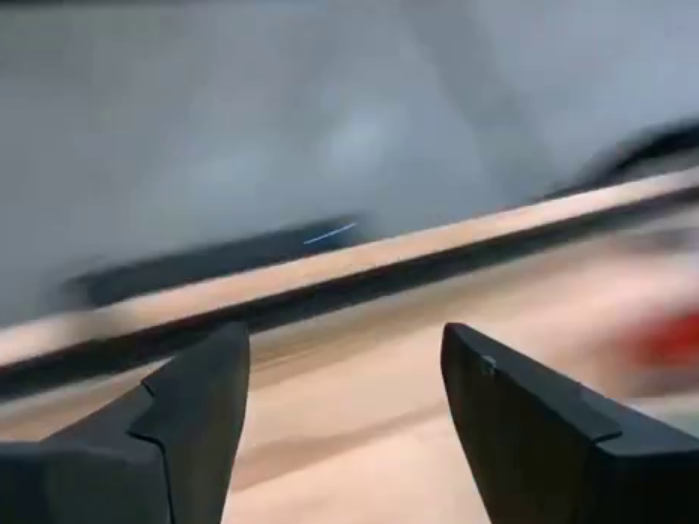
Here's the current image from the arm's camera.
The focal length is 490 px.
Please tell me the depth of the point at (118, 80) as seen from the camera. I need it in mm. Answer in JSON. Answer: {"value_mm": 1342}
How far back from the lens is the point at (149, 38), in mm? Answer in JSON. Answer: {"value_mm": 1434}
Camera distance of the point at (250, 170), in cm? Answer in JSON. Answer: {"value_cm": 137.4}
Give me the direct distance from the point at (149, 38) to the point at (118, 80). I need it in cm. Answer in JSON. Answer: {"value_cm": 19.4}
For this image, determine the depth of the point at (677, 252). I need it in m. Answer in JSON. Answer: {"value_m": 0.520}
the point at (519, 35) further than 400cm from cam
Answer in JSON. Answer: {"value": false}
